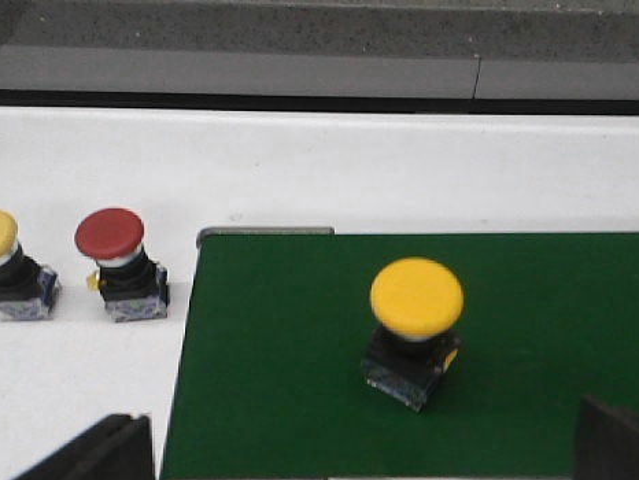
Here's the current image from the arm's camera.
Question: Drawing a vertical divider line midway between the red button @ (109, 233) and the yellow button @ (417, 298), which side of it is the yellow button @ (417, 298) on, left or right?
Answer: Right.

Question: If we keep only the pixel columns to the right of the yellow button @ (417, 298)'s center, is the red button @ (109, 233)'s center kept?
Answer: No.

